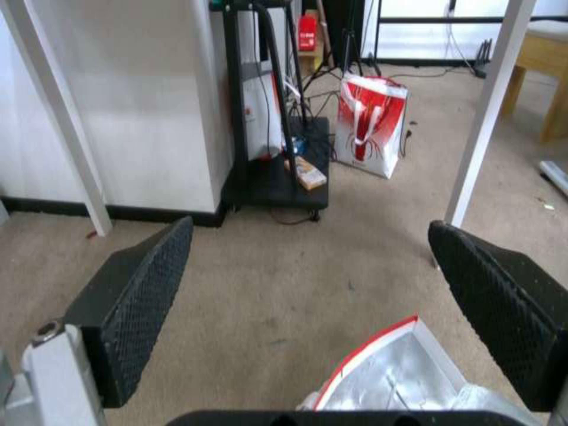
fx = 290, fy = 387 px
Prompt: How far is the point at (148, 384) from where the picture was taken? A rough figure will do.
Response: 68cm

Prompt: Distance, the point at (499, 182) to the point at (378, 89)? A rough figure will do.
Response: 64cm

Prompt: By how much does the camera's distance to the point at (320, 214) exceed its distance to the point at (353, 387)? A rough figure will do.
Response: 71cm

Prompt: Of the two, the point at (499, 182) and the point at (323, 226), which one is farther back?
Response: the point at (499, 182)

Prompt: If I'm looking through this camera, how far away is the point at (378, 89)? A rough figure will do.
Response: 121cm

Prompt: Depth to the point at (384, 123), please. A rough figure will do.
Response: 120cm

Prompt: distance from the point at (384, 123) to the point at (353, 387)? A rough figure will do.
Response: 97cm

